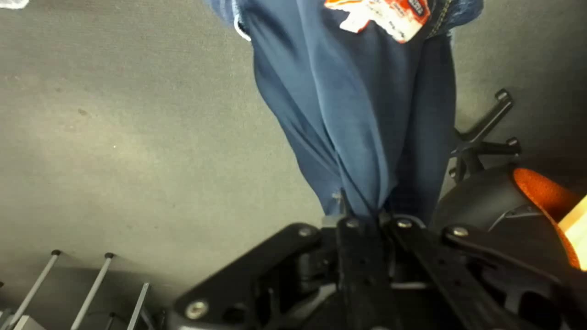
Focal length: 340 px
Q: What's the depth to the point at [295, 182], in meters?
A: 2.112
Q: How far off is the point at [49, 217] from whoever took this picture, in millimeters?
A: 2557
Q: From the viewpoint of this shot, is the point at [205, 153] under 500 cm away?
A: Yes
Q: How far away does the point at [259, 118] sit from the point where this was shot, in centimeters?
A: 181.0
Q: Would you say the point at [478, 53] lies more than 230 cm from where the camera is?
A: No
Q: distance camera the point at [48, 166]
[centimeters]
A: 215.8
